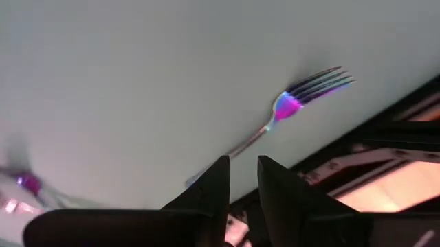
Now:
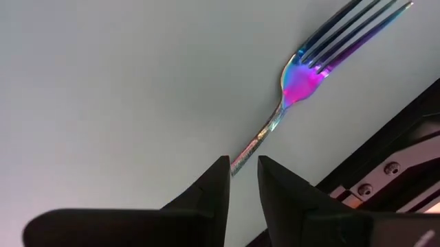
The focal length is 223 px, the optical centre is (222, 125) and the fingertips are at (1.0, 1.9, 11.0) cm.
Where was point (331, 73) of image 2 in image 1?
[305, 105]
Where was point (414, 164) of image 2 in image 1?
[349, 165]
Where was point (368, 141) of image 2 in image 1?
[323, 147]
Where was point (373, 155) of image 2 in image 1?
[323, 157]
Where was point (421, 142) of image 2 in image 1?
[357, 153]
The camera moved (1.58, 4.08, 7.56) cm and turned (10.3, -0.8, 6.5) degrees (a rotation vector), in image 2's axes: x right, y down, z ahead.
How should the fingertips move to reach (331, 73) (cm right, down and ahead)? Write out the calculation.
In image 1: (305, 105)
Lens distortion: small
Without the rotation = (305, 105) rotated by (-10.3, 0.8, -6.5) degrees = (308, 136)
Parallax in y = 136 − 73 = 63 px
Pixels from centre = 136 − 125 = 11 px
Depth = (focal length × move down − pixels from centre × move ahead) / parallax = (223 × 4.08 − 11 × 7.56) / 63 = (909.84 − 83.16) / 63 = 826.68 / 63 = 13.1 cm
Right of the camera = (x − centre x) × depth / focal length = (331 − 222) × 13.1 / 223 = 6.4 cm
Down from the camera = (y − centre y) × depth / focal length = (73 − 125) × 13.1 / 223 = -3.1 cm
From the fingertips = (right, down, depth) − fingertips = (6.4, -3.1, 13.1) − (1.0, 1.9, 11.0) = (5.4, -5.0, 2.1) cm
Would closing now pinch that exact spot? no
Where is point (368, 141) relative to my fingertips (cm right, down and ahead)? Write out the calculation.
In image 1: (323, 147)
Lens distortion: small
Without the rotation = (323, 147) rotated by (-10.3, 0.8, -6.5) degrees = (334, 176)
Parallax in y = 176 − 141 = 35 px
Pixels from centre = 176 − 125 = 51 px
Depth = (focal length × move down − pixels from centre × move ahead) / parallax = (223 × 4.08 − 51 × 7.56) / 35 = (909.84 − 385.56) / 35 = 524.28 / 35 = 15.0 cm
Right of the camera ≈ 10.0 cm
Down from the camera ≈ 1.1 cm
From the fingertips = (right, down, depth) − fingertips = (10.0, 1.1, 15.0) − (1.0, 1.9, 11.0) = (9.0, -0.8, 4.0) cm
Would closing now pinch that exact spot? no
